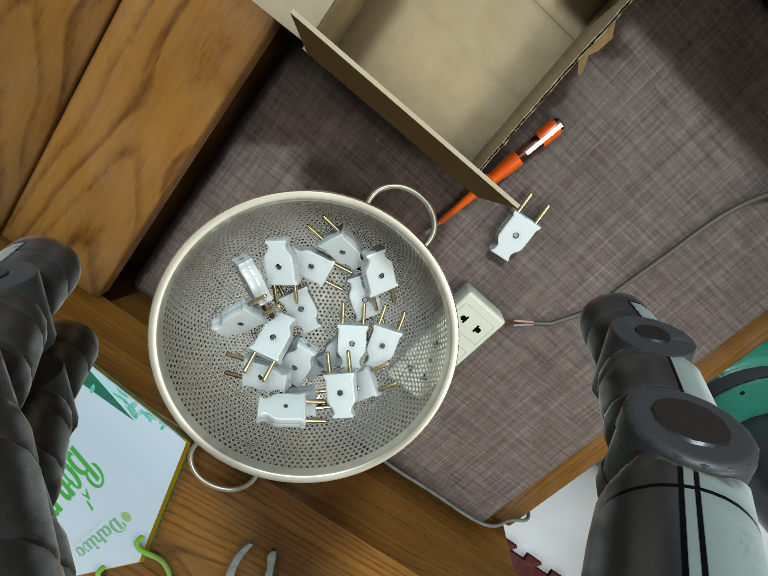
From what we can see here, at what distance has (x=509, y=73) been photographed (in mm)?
369

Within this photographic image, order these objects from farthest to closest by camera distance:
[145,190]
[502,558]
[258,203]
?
[502,558], [145,190], [258,203]

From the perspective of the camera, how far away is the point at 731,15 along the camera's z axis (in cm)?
35.0

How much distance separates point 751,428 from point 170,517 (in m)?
0.91

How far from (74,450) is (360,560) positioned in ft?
0.86

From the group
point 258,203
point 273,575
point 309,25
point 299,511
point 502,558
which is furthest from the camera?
point 502,558

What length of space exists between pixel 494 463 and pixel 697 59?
0.43 metres

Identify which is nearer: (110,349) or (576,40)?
(576,40)

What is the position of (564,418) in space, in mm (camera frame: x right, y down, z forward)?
(193, 139, 499)

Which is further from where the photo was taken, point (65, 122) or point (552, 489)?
point (552, 489)

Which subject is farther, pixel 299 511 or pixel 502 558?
pixel 502 558

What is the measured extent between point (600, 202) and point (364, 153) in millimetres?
210

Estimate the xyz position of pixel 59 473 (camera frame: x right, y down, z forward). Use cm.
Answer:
(-6.0, 3.5, 8.7)

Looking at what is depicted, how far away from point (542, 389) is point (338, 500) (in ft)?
0.76

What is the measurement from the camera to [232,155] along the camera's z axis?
0.41m

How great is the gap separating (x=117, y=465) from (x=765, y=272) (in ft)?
1.94

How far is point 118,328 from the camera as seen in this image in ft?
1.33

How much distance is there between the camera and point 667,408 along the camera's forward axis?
0.08 m

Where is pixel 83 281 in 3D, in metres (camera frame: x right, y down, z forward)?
(-0.260, -0.006, 0.404)

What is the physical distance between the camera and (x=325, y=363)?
0.44 m

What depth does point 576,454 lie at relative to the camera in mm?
561

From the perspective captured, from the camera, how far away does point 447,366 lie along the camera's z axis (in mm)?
382

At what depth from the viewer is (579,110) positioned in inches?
14.96
